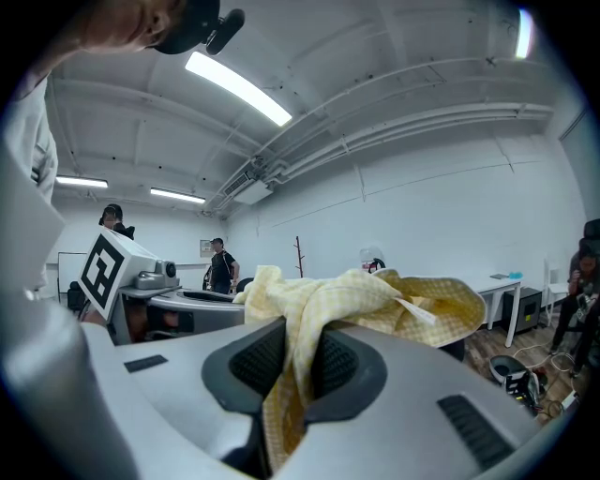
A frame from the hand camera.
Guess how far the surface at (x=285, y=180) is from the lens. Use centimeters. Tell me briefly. It's roughly 244 centimeters from the lens.
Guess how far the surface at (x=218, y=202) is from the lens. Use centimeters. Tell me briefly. It's roughly 367 centimeters from the lens.
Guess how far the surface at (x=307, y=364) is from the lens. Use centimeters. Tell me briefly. It's roughly 8 centimeters from the lens.
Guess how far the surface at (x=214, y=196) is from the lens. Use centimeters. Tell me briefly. It's roughly 286 centimeters from the lens.
